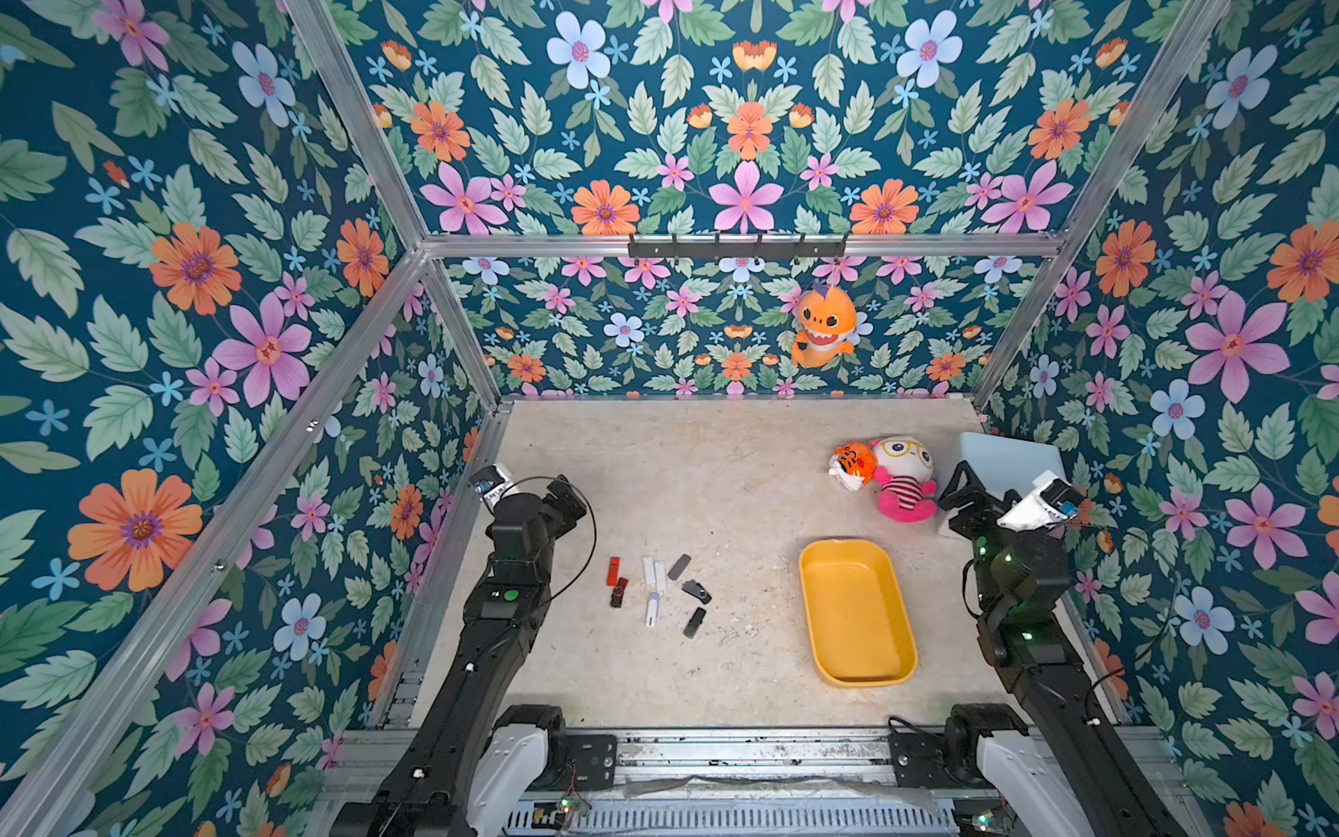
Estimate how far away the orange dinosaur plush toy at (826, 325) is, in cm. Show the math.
True span: about 11.0 cm
Edge pixels: (797, 323), (854, 327)
Span in the image = sqrt((854 - 797)^2 + (327 - 323)^2) = 57 px
Focal length: about 510 px
Depth = focal length * true span / span in the image = 510 * 11.0 / 57 = 98.4 cm
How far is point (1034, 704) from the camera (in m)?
0.541
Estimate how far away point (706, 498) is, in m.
1.050
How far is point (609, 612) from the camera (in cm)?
90.3
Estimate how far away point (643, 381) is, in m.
1.232
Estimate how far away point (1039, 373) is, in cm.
105.9
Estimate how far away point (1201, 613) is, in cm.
71.8
